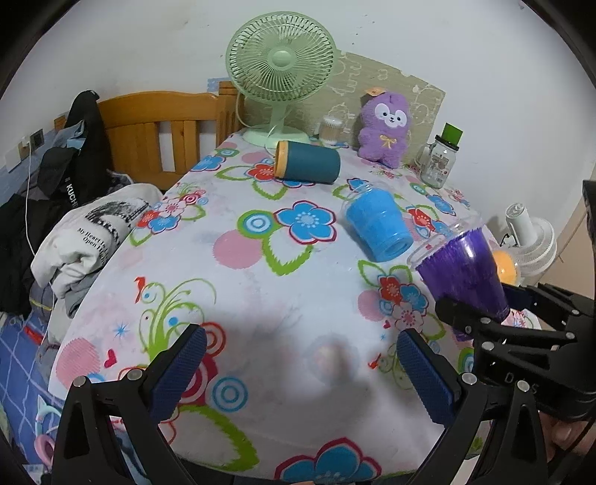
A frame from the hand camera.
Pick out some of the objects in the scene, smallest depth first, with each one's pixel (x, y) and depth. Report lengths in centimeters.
- blue plastic cup: [373, 212]; 25.3 cm
- dark teal cylinder: [294, 160]; 34.2 cm
- purple plush toy: [385, 117]; 47.3 cm
- glass jar: [435, 160]; 48.3 cm
- wooden chair: [131, 121]; 50.7 cm
- cotton swab container: [330, 127]; 54.3 cm

